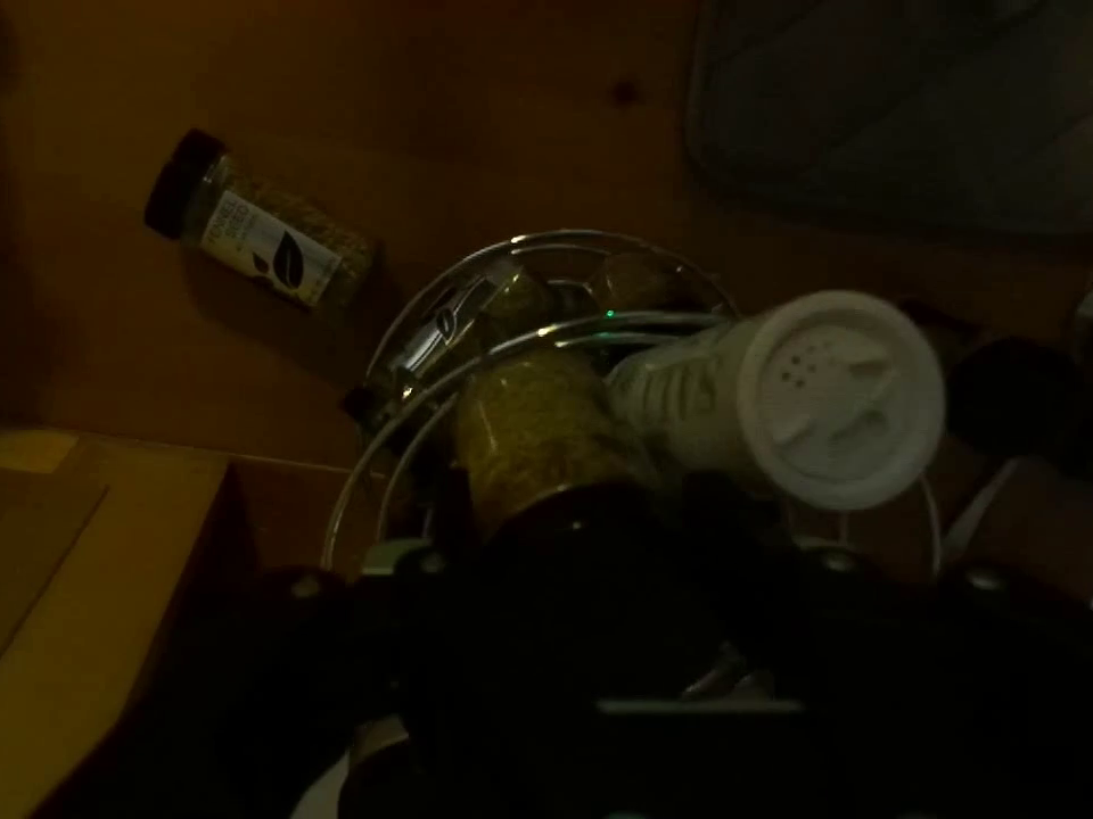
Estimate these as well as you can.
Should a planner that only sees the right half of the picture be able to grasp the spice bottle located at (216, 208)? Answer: No.
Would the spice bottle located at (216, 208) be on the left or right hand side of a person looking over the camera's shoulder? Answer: Left.
